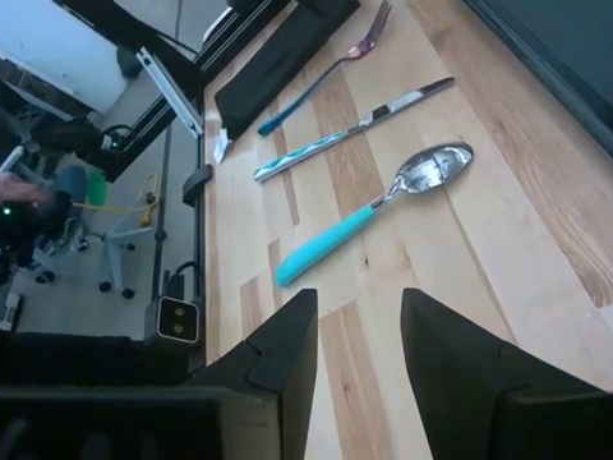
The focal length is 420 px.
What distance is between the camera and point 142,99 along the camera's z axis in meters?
3.509

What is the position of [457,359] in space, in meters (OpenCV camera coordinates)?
(0.026, 0.022, 0.070)

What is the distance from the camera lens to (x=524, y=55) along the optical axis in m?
0.271

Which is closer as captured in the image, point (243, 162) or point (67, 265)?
point (243, 162)

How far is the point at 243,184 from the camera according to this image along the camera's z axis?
0.478 metres

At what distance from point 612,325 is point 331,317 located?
0.179 metres

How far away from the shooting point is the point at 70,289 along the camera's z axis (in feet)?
10.163

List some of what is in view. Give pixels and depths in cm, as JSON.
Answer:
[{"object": "spoon", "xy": [378, 203], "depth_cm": 32.3}]

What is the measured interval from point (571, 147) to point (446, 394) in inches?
9.10

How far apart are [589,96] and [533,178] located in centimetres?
5.5

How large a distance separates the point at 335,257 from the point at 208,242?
0.194 meters

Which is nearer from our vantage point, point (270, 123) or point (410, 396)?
point (410, 396)

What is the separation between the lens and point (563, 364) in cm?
20.6

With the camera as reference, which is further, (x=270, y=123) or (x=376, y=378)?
(x=270, y=123)

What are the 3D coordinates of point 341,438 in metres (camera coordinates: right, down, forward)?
(0.023, 0.139, 0.273)

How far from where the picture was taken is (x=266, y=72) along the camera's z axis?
1.748 feet

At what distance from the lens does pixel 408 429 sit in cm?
24.6

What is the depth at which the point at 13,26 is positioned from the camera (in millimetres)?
3380
